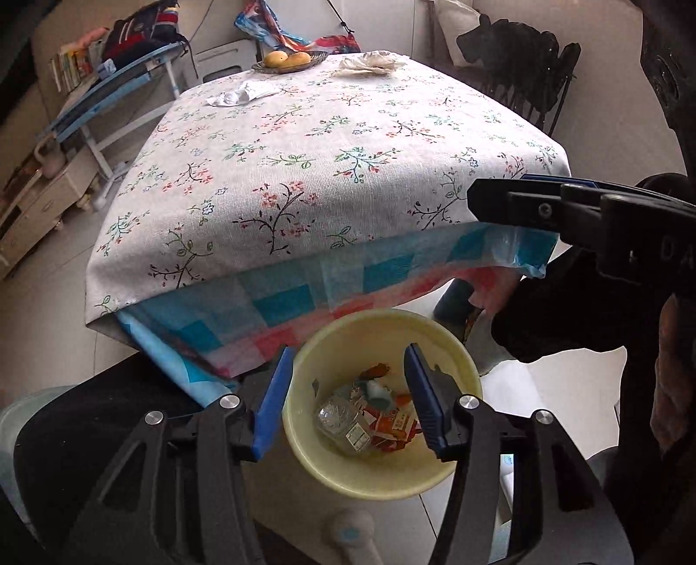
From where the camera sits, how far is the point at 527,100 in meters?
0.705

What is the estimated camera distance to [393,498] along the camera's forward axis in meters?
0.193

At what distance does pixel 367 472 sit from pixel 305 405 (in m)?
0.126

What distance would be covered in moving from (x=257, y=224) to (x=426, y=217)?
0.409 ft

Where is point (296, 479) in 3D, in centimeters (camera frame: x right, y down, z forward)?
(-9.6, 37.7, 40.5)

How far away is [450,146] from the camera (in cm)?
19.0

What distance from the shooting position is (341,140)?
20.2 centimetres

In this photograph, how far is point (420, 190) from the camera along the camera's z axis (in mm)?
180

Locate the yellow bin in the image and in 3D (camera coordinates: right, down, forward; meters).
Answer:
(383, 320), at (0.043, 0.044, 0.311)

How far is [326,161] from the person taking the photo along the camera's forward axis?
0.585 feet

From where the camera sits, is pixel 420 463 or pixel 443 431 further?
pixel 420 463

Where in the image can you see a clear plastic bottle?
(344, 424)

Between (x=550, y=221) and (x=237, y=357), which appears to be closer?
(x=550, y=221)

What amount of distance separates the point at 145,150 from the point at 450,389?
0.386 meters

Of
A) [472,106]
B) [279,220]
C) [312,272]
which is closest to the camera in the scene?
[279,220]

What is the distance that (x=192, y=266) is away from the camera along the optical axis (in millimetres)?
166

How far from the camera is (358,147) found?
0.190 metres

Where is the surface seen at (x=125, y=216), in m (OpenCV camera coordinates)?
(-0.188, -0.056, 0.165)

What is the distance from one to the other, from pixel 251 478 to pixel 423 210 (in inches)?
21.44

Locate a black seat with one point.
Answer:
[87, 413]
